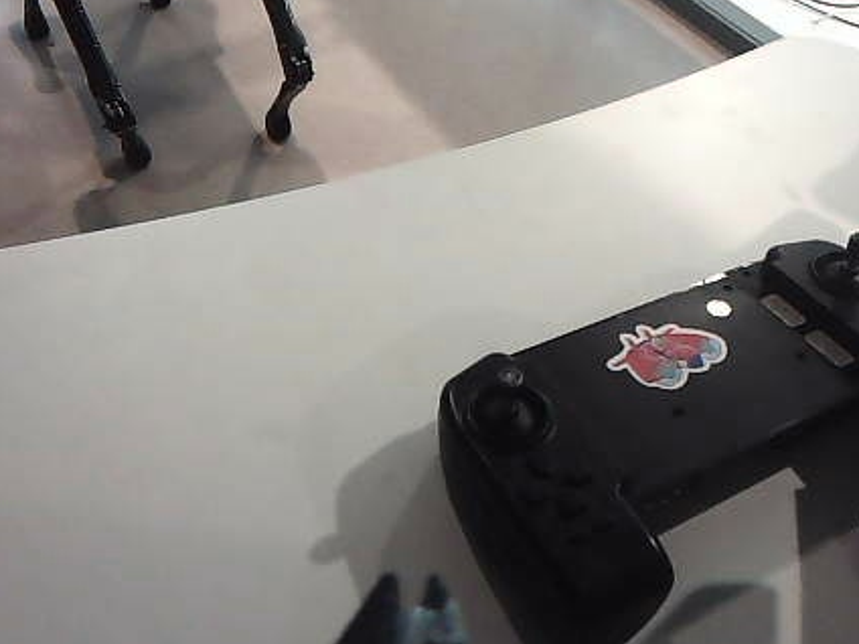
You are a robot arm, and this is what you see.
[request] Looking at the fingertips, which is closer: the rounded stick at <519, 408> or the controller at <701, 404>?
A) the rounded stick
B) the controller
[reply] A
